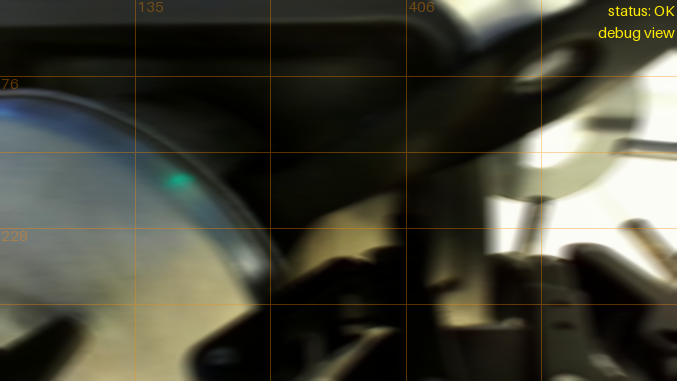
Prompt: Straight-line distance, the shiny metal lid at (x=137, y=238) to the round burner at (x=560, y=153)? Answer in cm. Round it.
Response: 18 centimetres

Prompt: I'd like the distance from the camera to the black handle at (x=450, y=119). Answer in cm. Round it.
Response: 9 centimetres

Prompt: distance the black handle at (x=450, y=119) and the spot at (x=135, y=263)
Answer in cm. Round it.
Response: 10 centimetres

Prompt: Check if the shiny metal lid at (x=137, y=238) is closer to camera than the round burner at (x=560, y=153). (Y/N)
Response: Y

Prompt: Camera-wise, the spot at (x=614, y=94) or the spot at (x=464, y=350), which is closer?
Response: the spot at (x=464, y=350)

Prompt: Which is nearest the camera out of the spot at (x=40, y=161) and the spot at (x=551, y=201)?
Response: the spot at (x=40, y=161)

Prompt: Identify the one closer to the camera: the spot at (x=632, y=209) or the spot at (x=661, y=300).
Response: the spot at (x=661, y=300)

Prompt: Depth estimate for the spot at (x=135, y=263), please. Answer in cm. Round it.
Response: 12 centimetres

